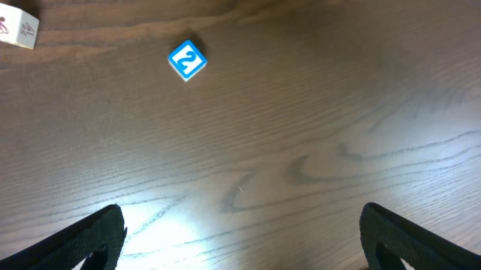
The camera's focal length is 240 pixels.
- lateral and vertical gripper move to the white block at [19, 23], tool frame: Left: 19.9 centimeters, then up: 7.1 centimeters.
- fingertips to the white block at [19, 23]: 26.9 centimeters.
